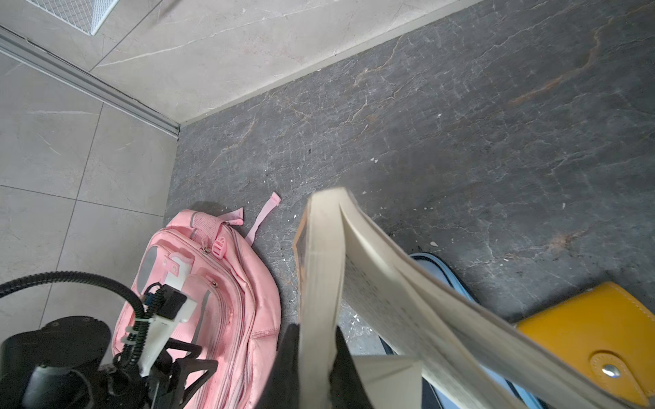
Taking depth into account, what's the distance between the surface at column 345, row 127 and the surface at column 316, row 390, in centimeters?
It's about 40.0 cm.
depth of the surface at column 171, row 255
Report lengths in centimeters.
Around 49.6 cm.
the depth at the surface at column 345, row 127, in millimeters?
I'd say 419 mm.
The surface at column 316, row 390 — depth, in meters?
Roughly 0.068 m.
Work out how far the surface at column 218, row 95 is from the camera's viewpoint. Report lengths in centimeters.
It's about 63.0 cm away.
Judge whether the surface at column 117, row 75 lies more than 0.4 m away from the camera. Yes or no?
Yes
